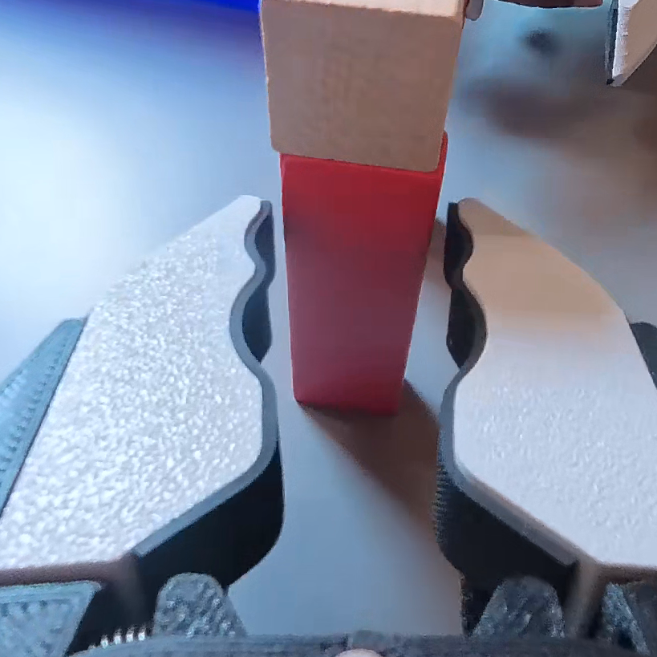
the spot at 580,494 depth (from camera) ... 7.1 cm
camera proximity the spot at 236,486 vs the spot at 70,172 ... the spot at 236,486
the spot at 446,34 depth estimate ... 8.7 cm
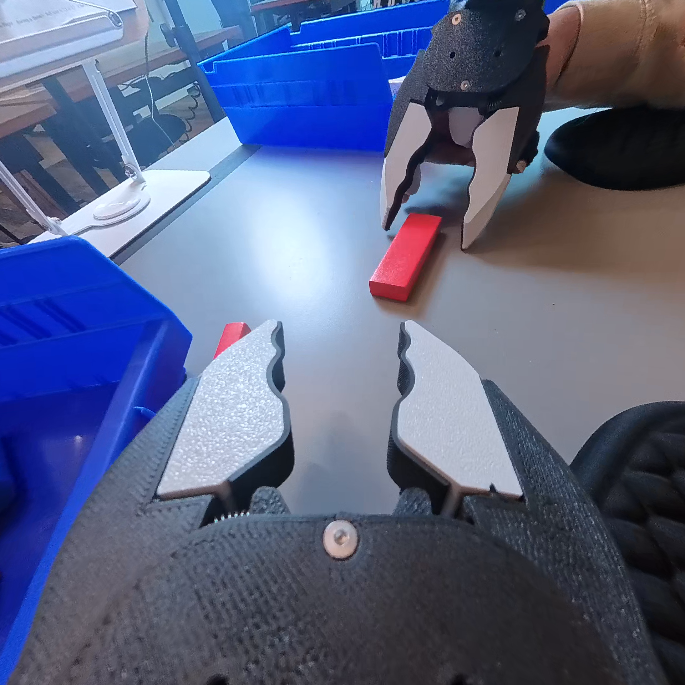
the spot at 612,187 depth (from camera) ... 24.9 cm
camera proximity the spot at 513,28 vs the larger blue bin at 307,96 ... the spot at 513,28
the flat red pillar block at 407,255 depth estimate ... 22.1 cm
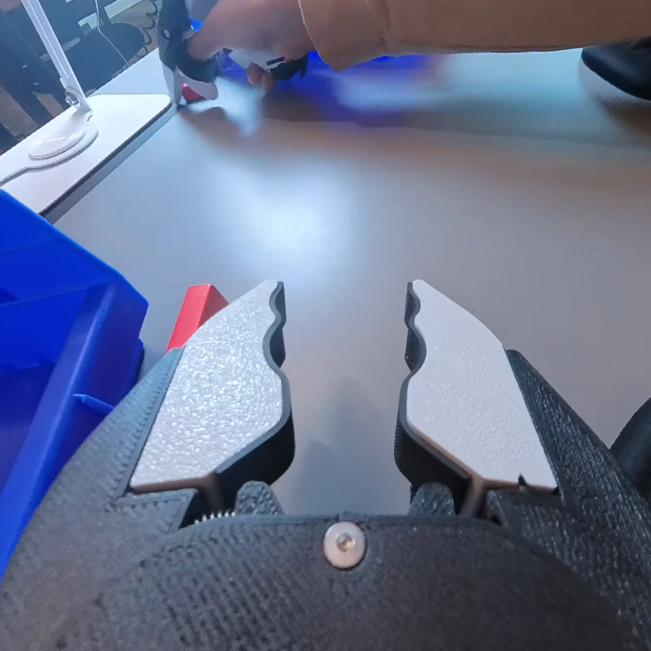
the spot at 494,331 depth (from camera) ... 16.7 cm
camera proximity the spot at 577,367 vs the spot at 582,76 ... the spot at 577,367
the spot at 200,296 depth estimate ... 18.2 cm
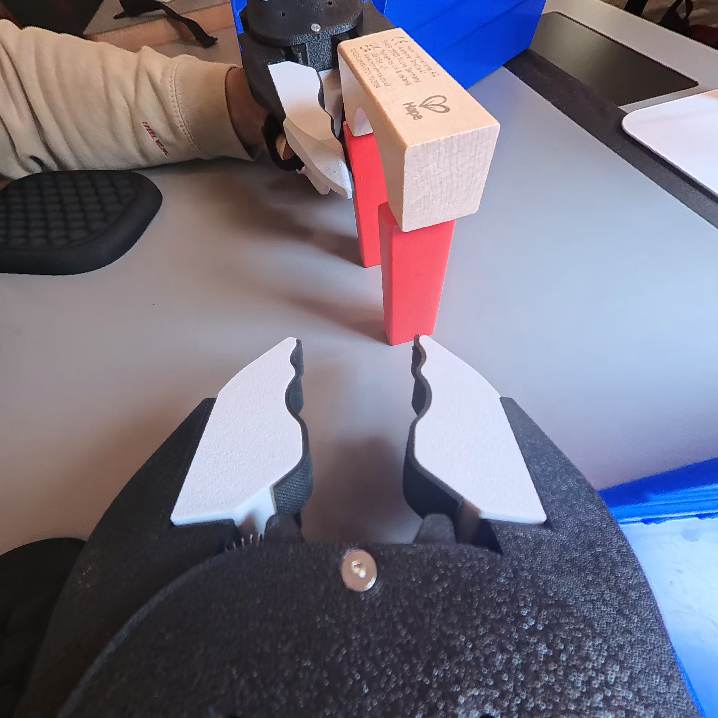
the arch at 423,128 depth (from camera) ... 9.1 cm
camera proximity the spot at 311,53 vs the spot at 208,27 ... the spot at 311,53
the spot at 389,513 depth estimate ... 14.9 cm
